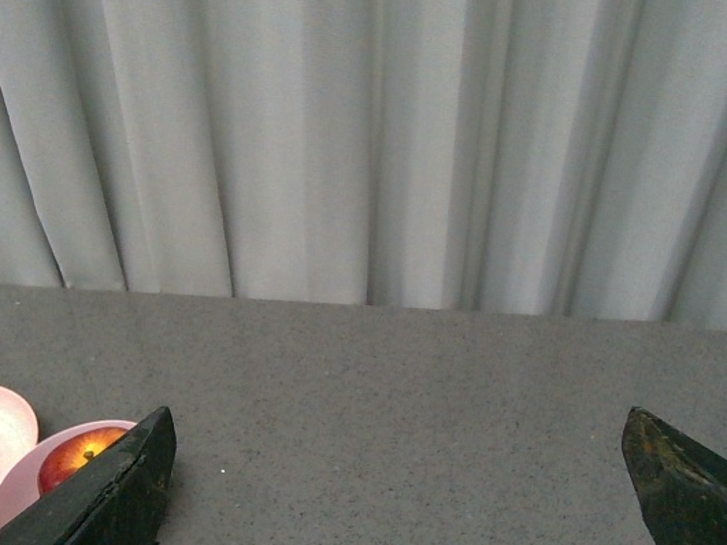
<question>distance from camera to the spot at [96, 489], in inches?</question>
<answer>2.9 inches</answer>
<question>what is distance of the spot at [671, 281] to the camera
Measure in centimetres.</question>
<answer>66.8 centimetres</answer>
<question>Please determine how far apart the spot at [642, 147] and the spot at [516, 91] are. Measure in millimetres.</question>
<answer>152 millimetres</answer>
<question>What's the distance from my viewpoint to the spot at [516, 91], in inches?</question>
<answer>23.7 inches</answer>
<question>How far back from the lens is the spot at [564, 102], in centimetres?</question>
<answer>56.9 centimetres</answer>
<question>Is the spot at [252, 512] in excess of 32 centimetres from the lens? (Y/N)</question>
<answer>Y</answer>
